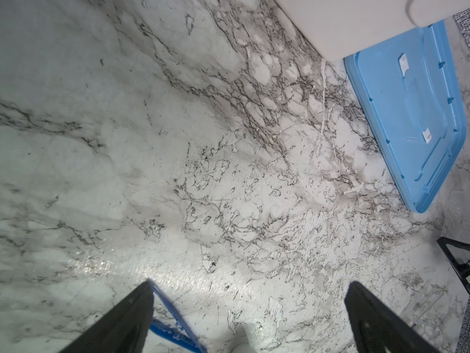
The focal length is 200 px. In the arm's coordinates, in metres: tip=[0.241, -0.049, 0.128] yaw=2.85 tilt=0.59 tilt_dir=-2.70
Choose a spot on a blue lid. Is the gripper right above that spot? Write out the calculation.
Blue lid: at (409, 99)
Spot straight below the gripper: (193, 224)
Offset right in the picture ≈ 0.374 m
Offset up in the picture ≈ 0.161 m
Picture right, in the arm's axes = (cos(yaw), sin(yaw)) = (cos(2.85), sin(2.85)) = (-0.958, 0.287)
Picture up, in the arm's axes = (-sin(yaw), cos(yaw)) = (-0.287, -0.958)
Move = offset right × picture right + offset up × picture up = 0.374 × (-0.958, 0.287) + 0.161 × (-0.287, -0.958) = (-0.404, -0.047) m
New position = tip + move = (0.241, -0.049) + (-0.404, -0.047) = (-0.163, -0.096) m
Distance to move = √((-0.404)² + (-0.047)²) = 0.407 m
Lined up (within 0.02 m)? 0.407 ≥ 0.02, so no
